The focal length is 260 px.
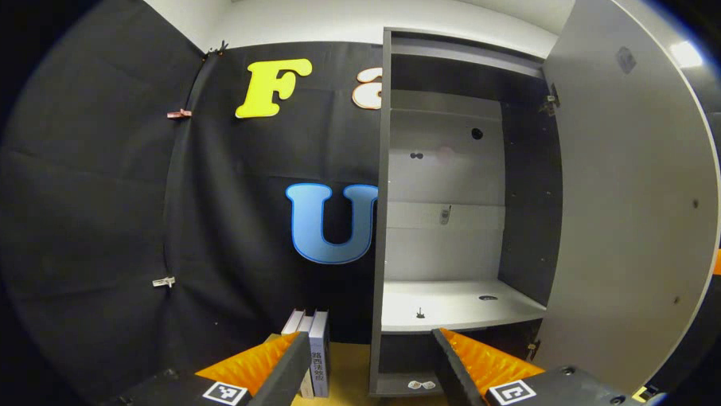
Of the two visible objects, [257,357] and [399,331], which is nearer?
[257,357]

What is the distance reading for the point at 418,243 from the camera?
662 millimetres

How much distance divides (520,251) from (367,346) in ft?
2.080

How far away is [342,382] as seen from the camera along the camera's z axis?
1.824ft

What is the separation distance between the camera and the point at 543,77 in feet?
1.314

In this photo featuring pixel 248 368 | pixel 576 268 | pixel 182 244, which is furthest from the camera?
pixel 182 244

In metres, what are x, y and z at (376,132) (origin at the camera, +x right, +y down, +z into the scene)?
(0.053, -0.279, 0.855)

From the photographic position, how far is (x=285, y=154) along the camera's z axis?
2.748ft

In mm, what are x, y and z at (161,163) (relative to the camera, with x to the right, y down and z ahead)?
(-722, -171, 703)

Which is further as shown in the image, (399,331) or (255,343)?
(255,343)

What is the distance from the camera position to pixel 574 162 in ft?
1.137

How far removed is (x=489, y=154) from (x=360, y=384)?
849 millimetres

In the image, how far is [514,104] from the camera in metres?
0.577

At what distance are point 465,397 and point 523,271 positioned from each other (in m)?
0.584

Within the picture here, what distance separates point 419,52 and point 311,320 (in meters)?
0.731

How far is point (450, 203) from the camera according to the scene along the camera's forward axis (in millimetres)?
665

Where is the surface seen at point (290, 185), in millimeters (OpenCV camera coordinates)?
(-235, -70, 834)

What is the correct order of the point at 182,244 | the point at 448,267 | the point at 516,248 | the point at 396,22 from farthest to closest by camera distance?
the point at 396,22, the point at 182,244, the point at 448,267, the point at 516,248

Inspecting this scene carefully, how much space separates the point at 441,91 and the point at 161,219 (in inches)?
41.18

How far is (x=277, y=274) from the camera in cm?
81.8

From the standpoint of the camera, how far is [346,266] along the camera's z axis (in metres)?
0.828

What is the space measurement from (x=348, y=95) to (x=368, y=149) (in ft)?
0.819
